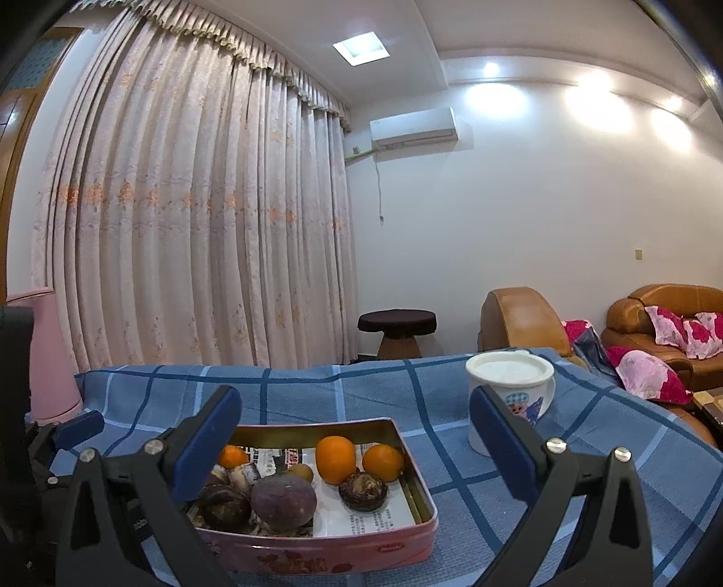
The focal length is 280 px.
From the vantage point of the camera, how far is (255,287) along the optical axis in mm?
1523

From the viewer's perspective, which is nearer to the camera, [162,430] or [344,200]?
[162,430]

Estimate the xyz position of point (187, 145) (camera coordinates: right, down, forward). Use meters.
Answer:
(-0.838, -0.833, 1.036)

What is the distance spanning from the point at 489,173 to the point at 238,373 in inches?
98.26

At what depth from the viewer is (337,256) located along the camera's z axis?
2400 millimetres

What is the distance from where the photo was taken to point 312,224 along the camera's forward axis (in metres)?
2.115

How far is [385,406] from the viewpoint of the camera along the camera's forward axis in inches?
13.52

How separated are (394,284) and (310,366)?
3.635ft

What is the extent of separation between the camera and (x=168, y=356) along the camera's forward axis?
3.554 ft

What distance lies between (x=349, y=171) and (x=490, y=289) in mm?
1792

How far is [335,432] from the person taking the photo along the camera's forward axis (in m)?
0.270

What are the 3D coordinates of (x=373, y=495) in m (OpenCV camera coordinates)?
(0.017, 0.152, 0.189)

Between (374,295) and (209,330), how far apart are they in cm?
172.0

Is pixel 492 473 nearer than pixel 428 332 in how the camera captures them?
Yes

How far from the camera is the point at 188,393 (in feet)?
1.149

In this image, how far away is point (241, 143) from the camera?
4.461 ft
